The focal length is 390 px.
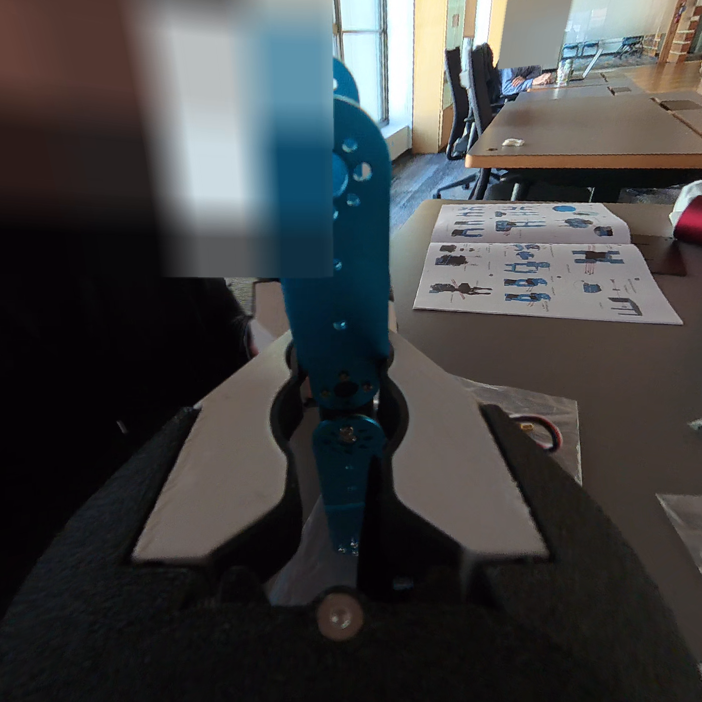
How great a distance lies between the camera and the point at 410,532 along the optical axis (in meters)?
0.07

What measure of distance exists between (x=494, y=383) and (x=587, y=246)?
0.34 meters

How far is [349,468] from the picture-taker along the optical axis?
144 millimetres

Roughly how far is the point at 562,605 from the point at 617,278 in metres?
0.56

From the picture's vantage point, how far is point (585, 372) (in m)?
0.37

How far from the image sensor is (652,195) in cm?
248.8

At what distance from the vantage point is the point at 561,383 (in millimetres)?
366

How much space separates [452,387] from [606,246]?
603 mm

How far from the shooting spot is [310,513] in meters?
0.28

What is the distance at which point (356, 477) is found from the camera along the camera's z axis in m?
0.15

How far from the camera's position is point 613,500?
0.27 metres

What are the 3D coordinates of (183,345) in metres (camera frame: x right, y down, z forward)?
(-0.173, -0.004, 0.398)

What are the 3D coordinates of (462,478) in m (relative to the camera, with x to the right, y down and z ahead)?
(0.021, 0.025, 0.075)

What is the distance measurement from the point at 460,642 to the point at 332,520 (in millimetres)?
128

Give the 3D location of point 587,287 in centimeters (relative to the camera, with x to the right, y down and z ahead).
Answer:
(29.6, -7.8, 49.9)

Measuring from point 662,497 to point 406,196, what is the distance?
3.57 meters

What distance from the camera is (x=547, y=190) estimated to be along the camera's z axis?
143.0 cm

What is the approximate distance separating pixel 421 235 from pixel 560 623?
68.7 cm
